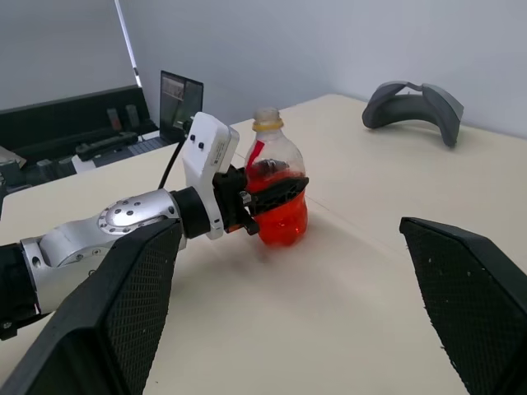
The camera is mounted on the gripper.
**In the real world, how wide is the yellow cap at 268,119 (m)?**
0.025

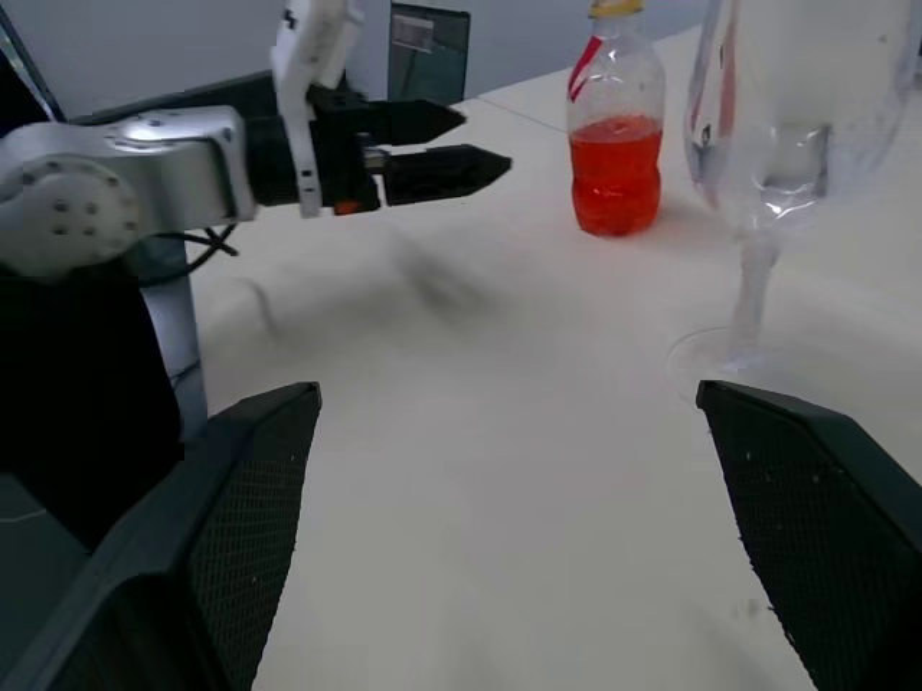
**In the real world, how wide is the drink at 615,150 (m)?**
0.055

